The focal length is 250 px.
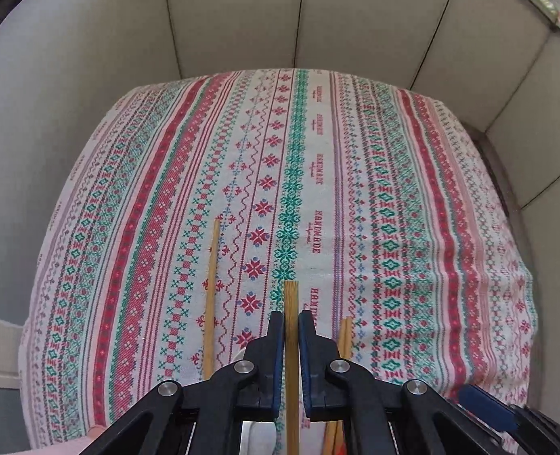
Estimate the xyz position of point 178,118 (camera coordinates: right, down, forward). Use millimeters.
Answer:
(-130, -142, 278)

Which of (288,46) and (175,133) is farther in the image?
(288,46)

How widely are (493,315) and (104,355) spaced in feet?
1.224

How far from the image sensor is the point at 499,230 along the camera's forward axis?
218 millimetres

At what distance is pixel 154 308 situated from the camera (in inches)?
6.89

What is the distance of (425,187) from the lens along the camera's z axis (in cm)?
23.9

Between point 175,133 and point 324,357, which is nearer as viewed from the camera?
point 324,357

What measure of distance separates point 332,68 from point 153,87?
1.913 ft

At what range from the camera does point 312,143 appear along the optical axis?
25.8 cm

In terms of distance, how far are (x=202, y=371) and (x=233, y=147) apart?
0.700 ft

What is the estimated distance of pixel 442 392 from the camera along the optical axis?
141mm

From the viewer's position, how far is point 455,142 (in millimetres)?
282

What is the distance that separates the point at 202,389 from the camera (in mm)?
66

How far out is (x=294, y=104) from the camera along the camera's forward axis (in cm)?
29.1

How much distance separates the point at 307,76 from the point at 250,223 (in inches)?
10.16

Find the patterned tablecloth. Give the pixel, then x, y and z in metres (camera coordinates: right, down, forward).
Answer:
[392,213], at (0.107, -0.015, 0.221)

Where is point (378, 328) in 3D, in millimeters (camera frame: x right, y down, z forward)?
(77, 78, 172)

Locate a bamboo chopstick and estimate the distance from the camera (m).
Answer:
(291, 298), 0.115 m

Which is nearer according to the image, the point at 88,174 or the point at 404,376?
the point at 404,376
